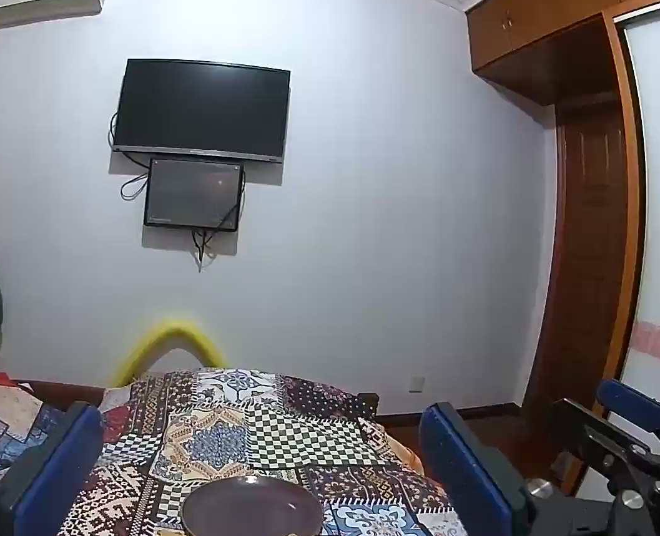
**Question:** Compute the depth of the television at (201, 110) in camera coordinates. (Unit: meters) Use a full sentence.
**Answer:** The television at (201, 110) has a depth from the camera of 1.45 m.

**Question:** Please give distance of the surface at (464, 410) from the table at (313, 431). (Unit: meters) Use a full sentence.
**Answer:** The 3D distance between the surface at (464, 410) and the table at (313, 431) comes to 1.76 m.

**Question:** Give the 3D distance separating the dark plate at (253, 515) and the surface at (247, 153). (Unit: meters) Use a full sentence.
**Answer:** The distance of the dark plate at (253, 515) from the surface at (247, 153) is about 1.39 m.

**Question:** depth of the dark plate at (253, 515)
(Unit: meters) Use a full sentence.
**Answer:** Relative to the camera, the dark plate at (253, 515) sits at a depth of 0.44 m.

**Question:** Of the table at (313, 431) and the surface at (126, 351), which sits deeper in the scene? Use a full sentence.
**Answer:** Between the table at (313, 431) and the surface at (126, 351), the greater distance from the camera belongs to the surface at (126, 351).

**Question:** depth of the surface at (464, 410) relative to the surface at (101, 179), how much more
(Unit: meters) Use a full sentence.
**Answer:** Behind the surface at (101, 179), at a greater camera distance, sits the surface at (464, 410), by 0.74 m.

